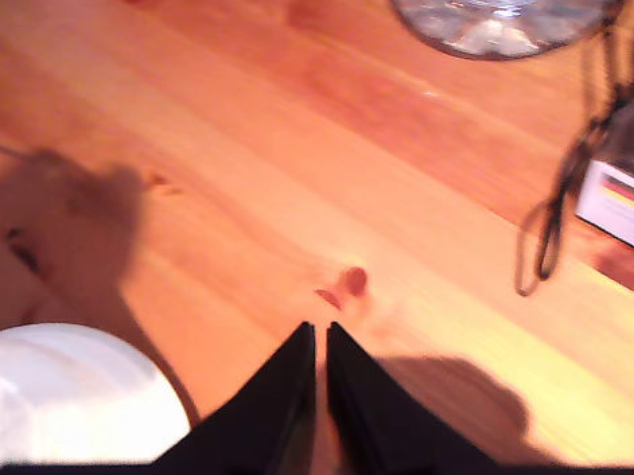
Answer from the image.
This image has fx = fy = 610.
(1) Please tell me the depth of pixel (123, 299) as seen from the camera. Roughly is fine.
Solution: 35 centimeters.
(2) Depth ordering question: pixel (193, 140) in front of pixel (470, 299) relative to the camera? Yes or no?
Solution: No.
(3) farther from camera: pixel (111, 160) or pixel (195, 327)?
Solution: Pixel (111, 160).
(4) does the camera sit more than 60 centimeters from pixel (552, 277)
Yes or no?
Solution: No.
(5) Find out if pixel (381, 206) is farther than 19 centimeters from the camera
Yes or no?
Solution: Yes.
